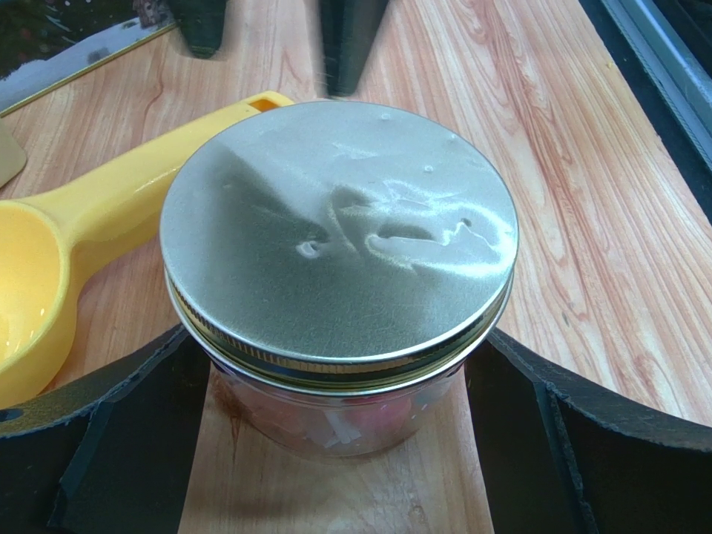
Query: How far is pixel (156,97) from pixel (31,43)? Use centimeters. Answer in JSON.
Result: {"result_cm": 5.6}
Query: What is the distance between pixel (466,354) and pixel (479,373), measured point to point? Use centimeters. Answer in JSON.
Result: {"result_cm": 4.1}
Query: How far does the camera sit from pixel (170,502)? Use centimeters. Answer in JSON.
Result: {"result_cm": 11.2}
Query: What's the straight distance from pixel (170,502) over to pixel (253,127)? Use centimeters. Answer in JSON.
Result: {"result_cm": 9.3}
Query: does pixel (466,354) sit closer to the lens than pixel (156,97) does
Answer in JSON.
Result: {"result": true}
